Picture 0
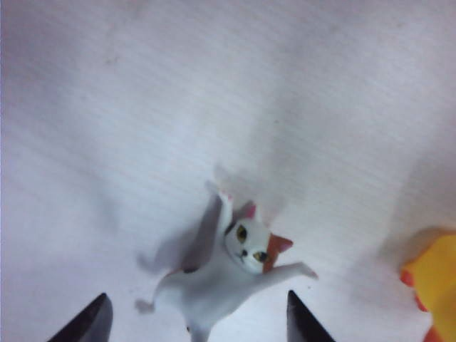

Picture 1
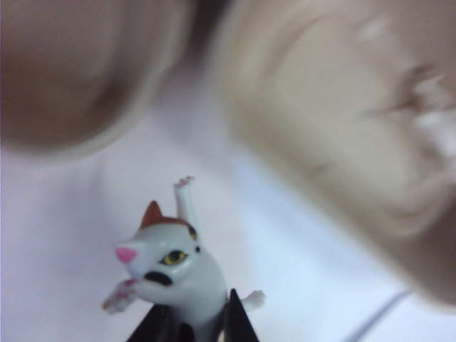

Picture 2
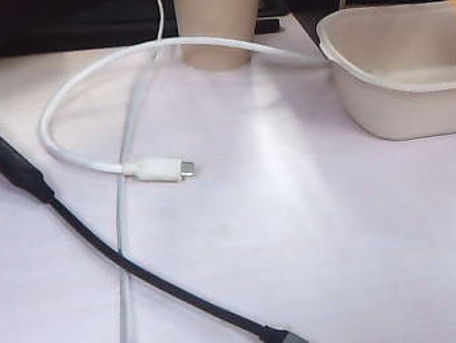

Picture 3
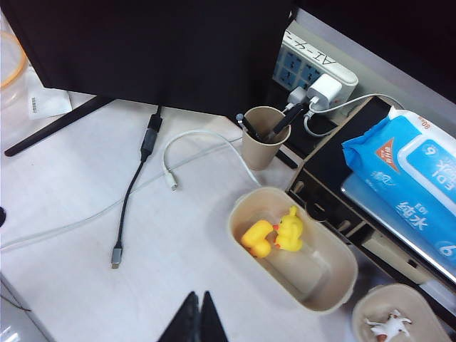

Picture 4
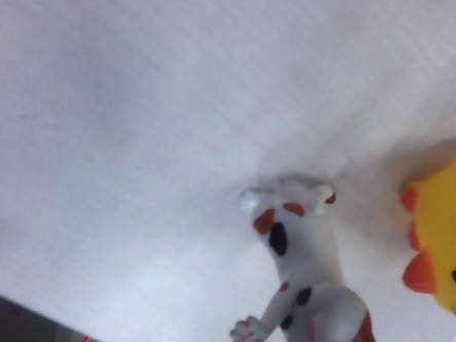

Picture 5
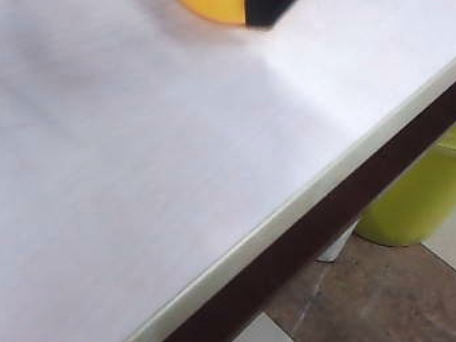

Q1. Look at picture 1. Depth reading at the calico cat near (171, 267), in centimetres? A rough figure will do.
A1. 8 centimetres

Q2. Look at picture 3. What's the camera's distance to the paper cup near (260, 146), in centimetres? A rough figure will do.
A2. 49 centimetres

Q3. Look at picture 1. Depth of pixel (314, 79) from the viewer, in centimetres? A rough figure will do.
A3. 17 centimetres

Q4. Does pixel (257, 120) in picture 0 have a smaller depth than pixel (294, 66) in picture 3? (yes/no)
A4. Yes

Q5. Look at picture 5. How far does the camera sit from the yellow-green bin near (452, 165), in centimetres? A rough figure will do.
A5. 88 centimetres

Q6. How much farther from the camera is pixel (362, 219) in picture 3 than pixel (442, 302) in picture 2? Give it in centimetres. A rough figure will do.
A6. 15 centimetres

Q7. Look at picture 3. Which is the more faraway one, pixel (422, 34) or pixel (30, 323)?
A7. Pixel (30, 323)

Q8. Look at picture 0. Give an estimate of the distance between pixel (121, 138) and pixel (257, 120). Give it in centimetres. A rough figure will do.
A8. 5 centimetres

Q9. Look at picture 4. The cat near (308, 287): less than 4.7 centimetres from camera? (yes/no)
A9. No

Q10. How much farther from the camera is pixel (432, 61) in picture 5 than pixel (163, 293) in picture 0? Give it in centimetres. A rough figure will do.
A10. 13 centimetres

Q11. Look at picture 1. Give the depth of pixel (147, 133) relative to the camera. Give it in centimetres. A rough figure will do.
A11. 17 centimetres

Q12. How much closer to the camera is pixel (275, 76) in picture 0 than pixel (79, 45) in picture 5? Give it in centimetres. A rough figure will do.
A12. 13 centimetres

